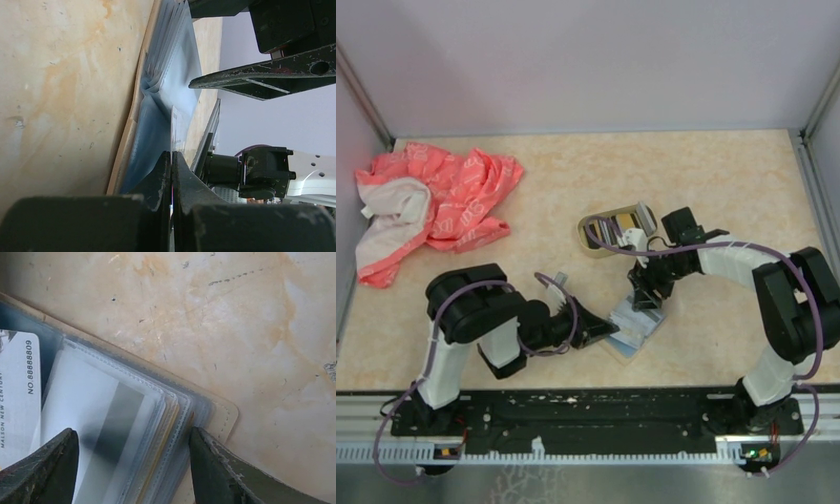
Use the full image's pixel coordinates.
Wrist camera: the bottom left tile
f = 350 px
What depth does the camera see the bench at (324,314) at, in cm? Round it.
Its depth is about 14 centimetres.
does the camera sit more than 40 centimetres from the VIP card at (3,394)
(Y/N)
N.
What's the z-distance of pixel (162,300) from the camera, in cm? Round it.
Estimated at 15 centimetres.
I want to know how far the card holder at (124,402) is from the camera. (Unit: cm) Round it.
It's roughly 14 centimetres from the lens.
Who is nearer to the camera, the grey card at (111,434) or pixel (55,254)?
It looks like the grey card at (111,434) is nearer.
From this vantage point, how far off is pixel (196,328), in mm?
I'd estimate 151 millimetres.
